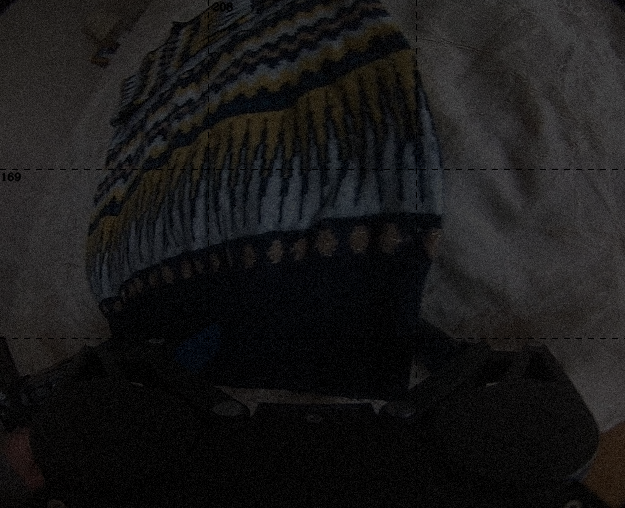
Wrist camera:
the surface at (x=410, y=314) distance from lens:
4.8 inches
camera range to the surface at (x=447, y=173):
4.6 inches
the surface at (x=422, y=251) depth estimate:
4.6 inches
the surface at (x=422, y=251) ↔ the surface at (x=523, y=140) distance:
2.9 inches
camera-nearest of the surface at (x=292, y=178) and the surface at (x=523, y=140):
The surface at (x=523, y=140)
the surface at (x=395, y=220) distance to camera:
4.9 inches
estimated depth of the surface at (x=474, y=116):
4.4 inches
